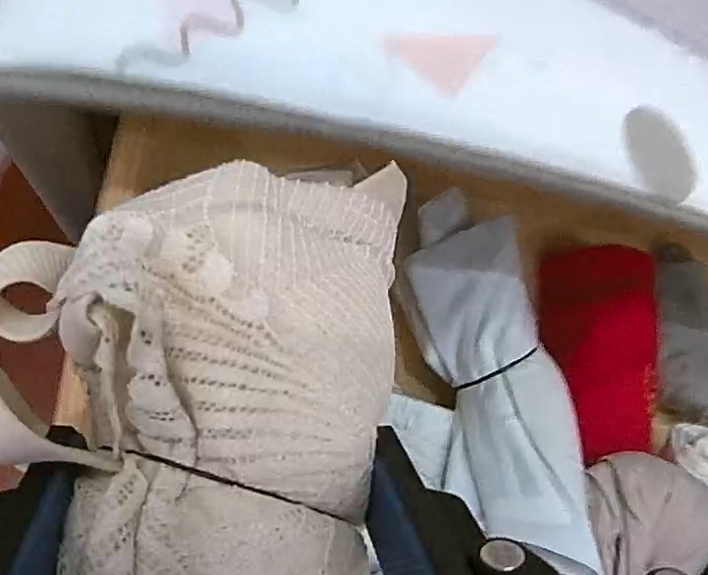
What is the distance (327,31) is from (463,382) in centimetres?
15.5

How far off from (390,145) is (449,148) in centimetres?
1.7

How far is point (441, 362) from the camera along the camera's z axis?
0.256 meters

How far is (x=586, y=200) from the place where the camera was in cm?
18.0

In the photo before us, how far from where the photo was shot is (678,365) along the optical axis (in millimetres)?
296

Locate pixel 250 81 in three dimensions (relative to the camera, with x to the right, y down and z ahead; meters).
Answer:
(-0.026, -0.054, 0.150)

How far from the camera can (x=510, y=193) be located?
1.089 feet

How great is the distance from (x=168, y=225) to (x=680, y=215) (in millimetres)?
165

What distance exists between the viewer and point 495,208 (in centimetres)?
32.7

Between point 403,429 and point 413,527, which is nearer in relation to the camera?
point 413,527

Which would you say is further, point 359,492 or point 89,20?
point 89,20

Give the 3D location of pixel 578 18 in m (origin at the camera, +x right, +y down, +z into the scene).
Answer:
(0.083, -0.091, 0.186)

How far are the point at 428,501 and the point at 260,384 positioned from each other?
0.036 meters

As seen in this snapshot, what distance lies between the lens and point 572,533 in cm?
22.6

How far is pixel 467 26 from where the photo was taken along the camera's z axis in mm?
173

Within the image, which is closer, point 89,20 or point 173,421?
point 173,421

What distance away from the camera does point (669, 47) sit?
195 millimetres

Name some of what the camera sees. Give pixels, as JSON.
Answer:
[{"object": "cream lace bra", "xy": [229, 433]}]
